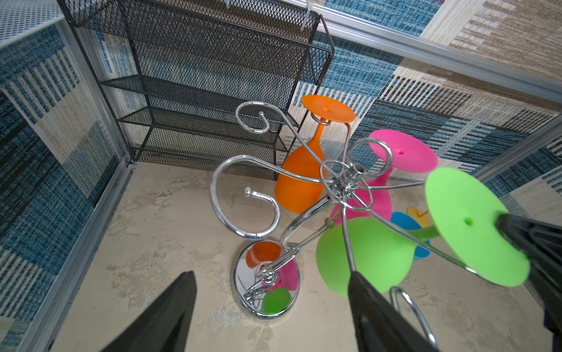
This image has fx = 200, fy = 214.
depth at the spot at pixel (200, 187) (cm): 51.9
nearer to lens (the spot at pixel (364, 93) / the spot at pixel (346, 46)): spot at pixel (346, 46)
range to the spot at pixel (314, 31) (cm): 34.1
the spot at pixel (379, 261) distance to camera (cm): 20.1
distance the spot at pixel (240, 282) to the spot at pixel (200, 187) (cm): 24.4
